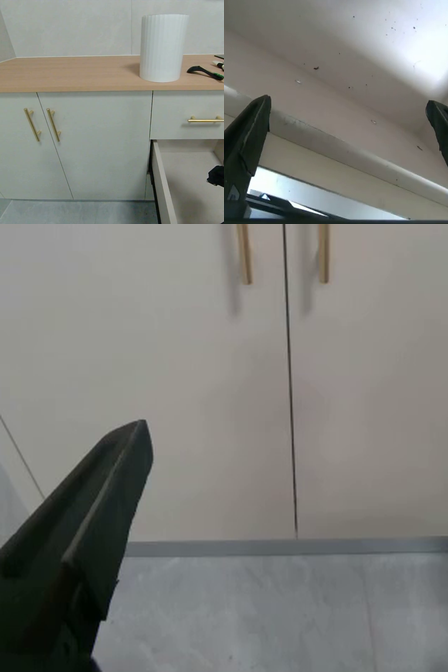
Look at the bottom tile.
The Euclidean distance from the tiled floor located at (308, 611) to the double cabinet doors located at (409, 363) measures 45.9 cm.
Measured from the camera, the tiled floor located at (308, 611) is 77.3 cm away.
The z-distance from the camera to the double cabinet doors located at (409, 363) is 53.5 cm.
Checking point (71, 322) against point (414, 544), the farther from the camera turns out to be point (414, 544).
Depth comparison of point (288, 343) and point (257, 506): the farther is point (257, 506).
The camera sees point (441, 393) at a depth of 55.4 cm.
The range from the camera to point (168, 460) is 67.7 cm.
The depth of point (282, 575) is 83.3 cm.
